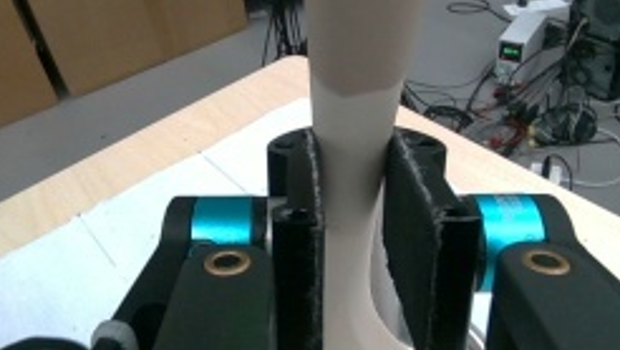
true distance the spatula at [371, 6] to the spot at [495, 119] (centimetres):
163
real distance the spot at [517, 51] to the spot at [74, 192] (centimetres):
142
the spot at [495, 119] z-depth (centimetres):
160
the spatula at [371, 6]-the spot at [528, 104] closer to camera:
spatula at [371, 6]
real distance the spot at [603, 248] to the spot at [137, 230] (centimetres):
38
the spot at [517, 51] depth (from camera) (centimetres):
162
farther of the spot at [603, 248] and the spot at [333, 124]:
spot at [603, 248]
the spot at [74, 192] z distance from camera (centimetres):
55
